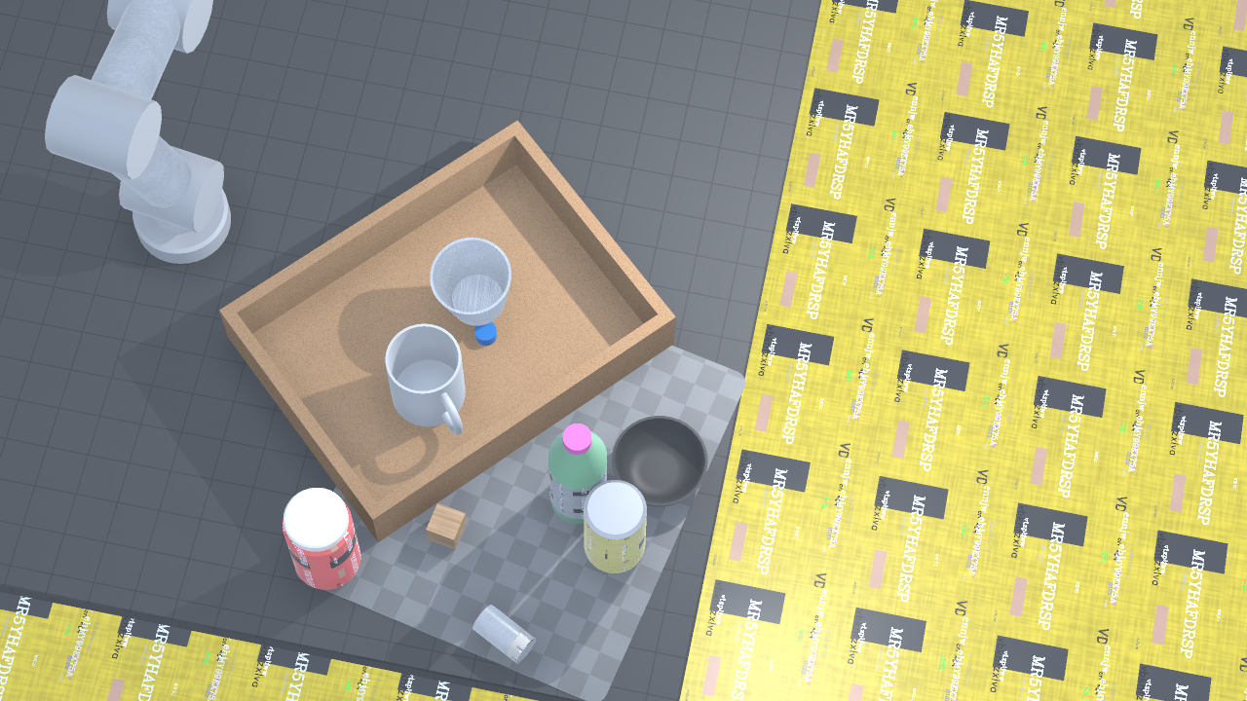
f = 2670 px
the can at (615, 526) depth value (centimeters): 278
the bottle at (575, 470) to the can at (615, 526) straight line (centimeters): 7
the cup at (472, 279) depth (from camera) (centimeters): 300
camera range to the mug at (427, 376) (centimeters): 297
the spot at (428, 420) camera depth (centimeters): 293
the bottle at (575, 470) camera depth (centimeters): 278
